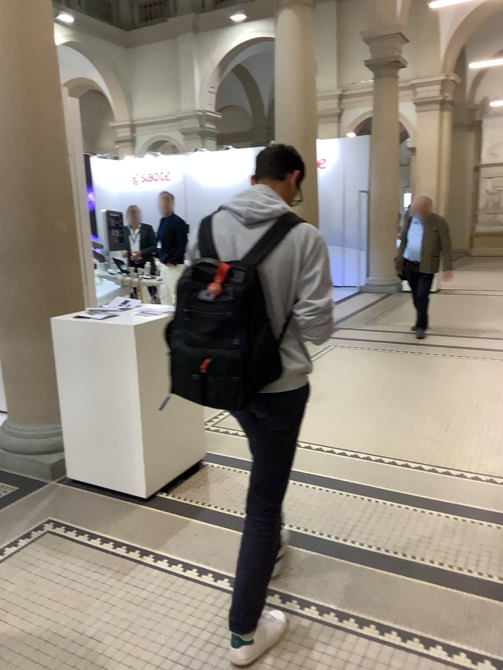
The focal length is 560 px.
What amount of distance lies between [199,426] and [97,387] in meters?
0.73

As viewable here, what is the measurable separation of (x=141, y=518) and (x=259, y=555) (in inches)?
46.1

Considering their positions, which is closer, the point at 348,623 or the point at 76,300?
the point at 348,623

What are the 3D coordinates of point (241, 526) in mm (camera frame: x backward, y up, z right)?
(-2605, -903, -54)

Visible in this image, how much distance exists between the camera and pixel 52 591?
234 centimetres

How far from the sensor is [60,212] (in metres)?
3.38

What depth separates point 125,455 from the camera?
306cm

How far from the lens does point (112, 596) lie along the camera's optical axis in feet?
7.51

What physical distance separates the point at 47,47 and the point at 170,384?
2.49 m

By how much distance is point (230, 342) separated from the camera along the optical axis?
1.64 meters

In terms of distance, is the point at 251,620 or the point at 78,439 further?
the point at 78,439

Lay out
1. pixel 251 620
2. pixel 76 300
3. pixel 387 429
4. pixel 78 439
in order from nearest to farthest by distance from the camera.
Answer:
pixel 251 620 < pixel 78 439 < pixel 76 300 < pixel 387 429

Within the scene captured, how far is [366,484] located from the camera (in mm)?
3172

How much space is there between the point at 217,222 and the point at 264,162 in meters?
0.31

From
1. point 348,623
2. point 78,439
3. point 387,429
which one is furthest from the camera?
point 387,429

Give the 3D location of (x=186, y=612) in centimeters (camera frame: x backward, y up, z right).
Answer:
(-218, -110, -26)

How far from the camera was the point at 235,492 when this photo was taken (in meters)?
3.17

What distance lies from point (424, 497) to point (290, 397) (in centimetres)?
157

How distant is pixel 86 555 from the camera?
2.59m

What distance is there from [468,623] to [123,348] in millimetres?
1988

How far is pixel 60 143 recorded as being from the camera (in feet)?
10.9

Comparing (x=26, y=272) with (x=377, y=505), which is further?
(x=26, y=272)

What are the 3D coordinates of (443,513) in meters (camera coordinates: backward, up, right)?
(-2.84, -0.92, 0.97)
